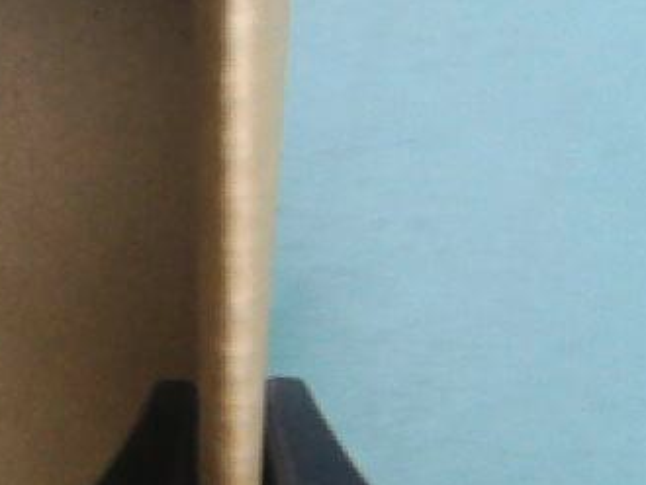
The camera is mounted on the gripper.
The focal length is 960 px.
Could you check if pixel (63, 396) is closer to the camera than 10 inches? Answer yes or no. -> Yes
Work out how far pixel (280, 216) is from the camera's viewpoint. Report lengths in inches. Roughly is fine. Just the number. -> 10
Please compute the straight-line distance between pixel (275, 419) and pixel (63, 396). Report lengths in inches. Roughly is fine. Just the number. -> 3
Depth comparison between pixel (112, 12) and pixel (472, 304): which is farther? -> pixel (472, 304)
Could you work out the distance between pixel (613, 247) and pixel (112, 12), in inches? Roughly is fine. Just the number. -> 7
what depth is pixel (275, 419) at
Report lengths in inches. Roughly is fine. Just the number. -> 4
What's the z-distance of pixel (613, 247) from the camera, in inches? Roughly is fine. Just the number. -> 11
